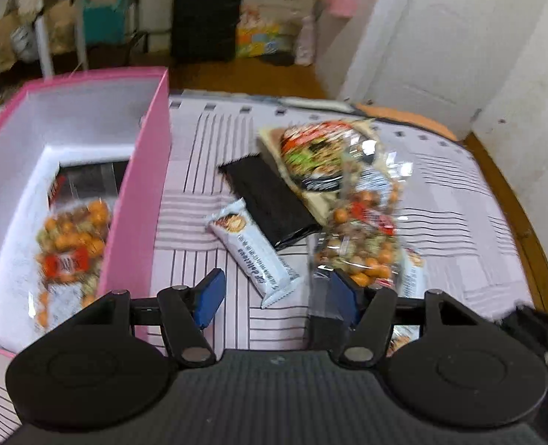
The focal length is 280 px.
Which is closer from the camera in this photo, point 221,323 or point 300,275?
point 221,323

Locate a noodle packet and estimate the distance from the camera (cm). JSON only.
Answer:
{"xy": [320, 154], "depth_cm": 30.5}

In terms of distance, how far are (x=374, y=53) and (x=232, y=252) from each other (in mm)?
1193

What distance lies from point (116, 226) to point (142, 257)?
6.9 centimetres

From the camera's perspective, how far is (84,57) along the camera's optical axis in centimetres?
81.8

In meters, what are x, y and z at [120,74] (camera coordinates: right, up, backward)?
(-0.166, 0.156, -0.234)

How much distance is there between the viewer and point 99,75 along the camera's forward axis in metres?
0.228

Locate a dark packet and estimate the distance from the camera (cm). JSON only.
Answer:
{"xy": [86, 180], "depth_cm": 22.8}

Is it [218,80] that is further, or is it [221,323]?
[218,80]

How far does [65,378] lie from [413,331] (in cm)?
25.3

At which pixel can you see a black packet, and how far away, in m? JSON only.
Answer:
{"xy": [272, 202], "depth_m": 0.284}

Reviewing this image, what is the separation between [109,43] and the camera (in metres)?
0.972

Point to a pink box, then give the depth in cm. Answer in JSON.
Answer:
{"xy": [138, 188], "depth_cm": 18.3}

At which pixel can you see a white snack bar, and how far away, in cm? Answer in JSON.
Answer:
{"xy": [253, 255], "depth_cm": 24.0}

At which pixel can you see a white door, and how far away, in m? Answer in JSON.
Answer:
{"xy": [421, 46], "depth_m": 0.960}

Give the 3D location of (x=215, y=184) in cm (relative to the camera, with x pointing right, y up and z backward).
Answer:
(-6.5, 4.2, -30.3)

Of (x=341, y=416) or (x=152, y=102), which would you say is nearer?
(x=341, y=416)

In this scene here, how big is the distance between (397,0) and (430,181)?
97.4 cm

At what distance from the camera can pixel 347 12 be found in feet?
3.196

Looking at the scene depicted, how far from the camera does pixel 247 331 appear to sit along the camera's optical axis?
0.723ft

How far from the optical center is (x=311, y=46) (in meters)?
1.399

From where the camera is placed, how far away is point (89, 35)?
2.751 ft

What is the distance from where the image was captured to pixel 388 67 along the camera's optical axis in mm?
1072
